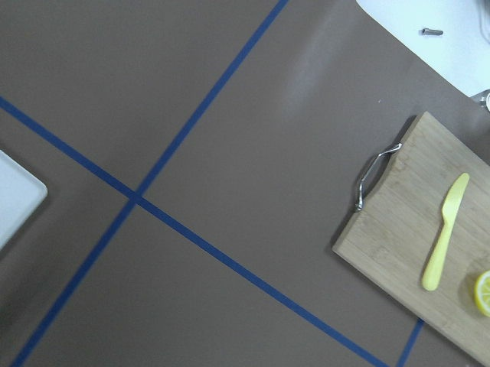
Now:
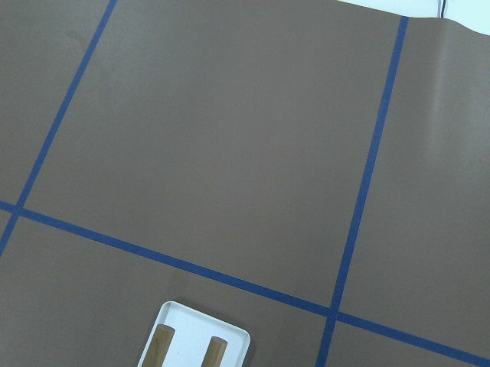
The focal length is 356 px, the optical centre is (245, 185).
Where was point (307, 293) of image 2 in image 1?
[119, 172]
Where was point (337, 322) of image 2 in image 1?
[137, 205]
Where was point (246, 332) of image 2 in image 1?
[45, 186]
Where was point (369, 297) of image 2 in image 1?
[174, 193]
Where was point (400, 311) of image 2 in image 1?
[196, 213]
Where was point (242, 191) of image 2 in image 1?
[92, 58]
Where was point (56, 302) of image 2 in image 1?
out of view
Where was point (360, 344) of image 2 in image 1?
[150, 230]
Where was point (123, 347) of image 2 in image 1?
out of view
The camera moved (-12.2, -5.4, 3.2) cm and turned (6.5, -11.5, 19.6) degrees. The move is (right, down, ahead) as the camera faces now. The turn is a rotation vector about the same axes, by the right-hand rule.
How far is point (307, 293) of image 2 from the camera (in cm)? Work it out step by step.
Match in image 1: (119, 172)
Lens distortion: small
With the camera's turn undone = (119, 172) rotated by (-6.5, 11.5, -19.6) degrees = (203, 241)
Parallax in x = 203 - 307 = -104 px
Pixels from centre = 203 - 245 = -42 px
Depth = (focal length · move right - pixels from centre · move ahead) / parallax = (356 · (-12.2) - (-42) · 3.2) / (-104) = (-4343.2 - (-134.4)) / (-104) = -4208.8 / (-104) = 40.5 cm
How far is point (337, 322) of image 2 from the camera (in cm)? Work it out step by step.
Match in image 1: (137, 205)
Lens distortion: small
With the camera's turn undone = (137, 205) rotated by (-6.5, 11.5, -19.6) degrees = (228, 266)
Parallax in x = 228 - 337 = -109 px
Pixels from centre = 228 - 245 = -17 px
Depth = (focal length · move right - pixels from centre · move ahead) / parallax = (356 · (-12.2) - (-17) · 3.2) / (-109) = (-4343.2 - (-54.4)) / (-109) = -4288.8 / (-109) = 39.3 cm
